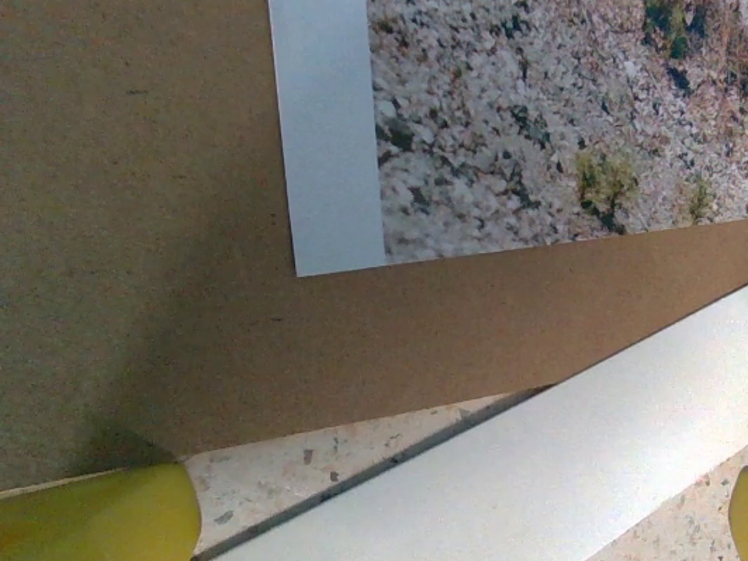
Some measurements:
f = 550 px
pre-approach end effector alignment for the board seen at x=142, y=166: 5cm left, 5cm up
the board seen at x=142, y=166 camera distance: 8cm
